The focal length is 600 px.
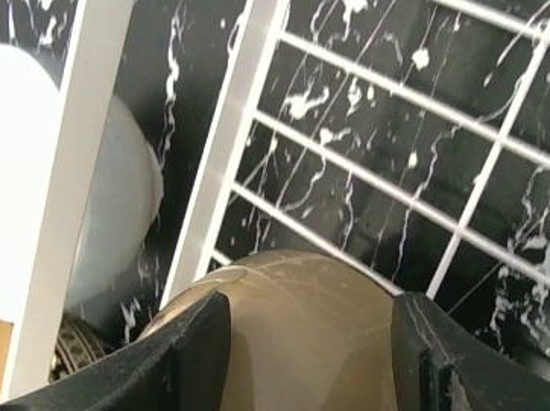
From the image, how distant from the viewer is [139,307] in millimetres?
321

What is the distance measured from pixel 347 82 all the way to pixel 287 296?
10.4cm

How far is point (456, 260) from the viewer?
0.675 ft

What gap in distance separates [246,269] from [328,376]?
0.045 metres

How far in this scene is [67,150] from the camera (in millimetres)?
165

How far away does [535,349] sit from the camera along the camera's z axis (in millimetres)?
189

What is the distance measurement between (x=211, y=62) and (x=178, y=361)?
0.198 metres

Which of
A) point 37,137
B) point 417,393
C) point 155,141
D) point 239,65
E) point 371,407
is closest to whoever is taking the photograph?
point 417,393

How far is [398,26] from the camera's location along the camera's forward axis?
0.216 metres

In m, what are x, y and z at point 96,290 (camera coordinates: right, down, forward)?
(-0.075, 0.037, 0.263)

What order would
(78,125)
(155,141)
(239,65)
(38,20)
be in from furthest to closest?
1. (38,20)
2. (155,141)
3. (239,65)
4. (78,125)

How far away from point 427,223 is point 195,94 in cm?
12.9

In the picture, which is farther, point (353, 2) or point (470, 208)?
point (353, 2)

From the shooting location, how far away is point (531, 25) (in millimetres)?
185

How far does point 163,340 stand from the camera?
0.107 meters

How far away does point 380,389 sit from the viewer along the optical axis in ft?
0.473

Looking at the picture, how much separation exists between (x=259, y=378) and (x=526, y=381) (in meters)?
0.076

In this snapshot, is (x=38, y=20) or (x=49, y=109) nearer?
(x=49, y=109)

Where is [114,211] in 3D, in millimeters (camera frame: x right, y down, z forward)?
(-64, 3, 250)

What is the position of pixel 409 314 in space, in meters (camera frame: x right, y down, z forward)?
(0.028, 0.023, 0.123)

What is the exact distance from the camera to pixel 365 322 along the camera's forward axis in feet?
0.507

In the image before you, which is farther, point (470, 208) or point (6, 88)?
point (6, 88)

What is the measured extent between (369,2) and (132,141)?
0.113 metres
